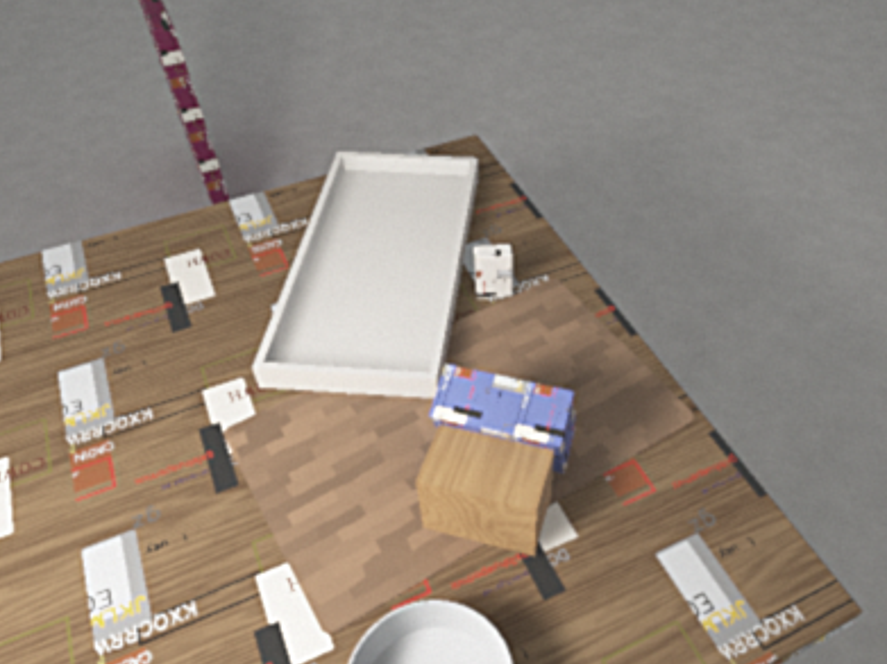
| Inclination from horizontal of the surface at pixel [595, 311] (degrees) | 3 |
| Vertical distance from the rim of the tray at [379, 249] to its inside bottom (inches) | 0.8 |
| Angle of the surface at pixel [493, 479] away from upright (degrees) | 90 |
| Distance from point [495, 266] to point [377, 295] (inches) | 5.1 |
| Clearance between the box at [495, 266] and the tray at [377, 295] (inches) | 0.8 |
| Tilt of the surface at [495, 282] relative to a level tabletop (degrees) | 90 |
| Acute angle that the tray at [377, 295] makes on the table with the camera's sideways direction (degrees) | 82 |
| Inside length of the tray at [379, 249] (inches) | 13.2 |
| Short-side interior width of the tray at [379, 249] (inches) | 6.2 |
